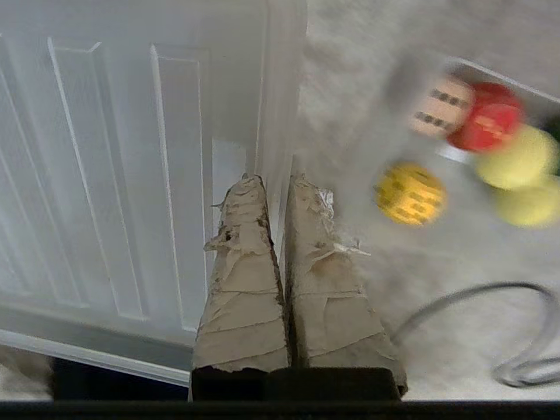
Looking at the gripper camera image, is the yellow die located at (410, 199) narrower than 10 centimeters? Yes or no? yes
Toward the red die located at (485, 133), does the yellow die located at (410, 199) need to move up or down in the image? up
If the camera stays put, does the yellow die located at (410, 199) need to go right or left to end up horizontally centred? left
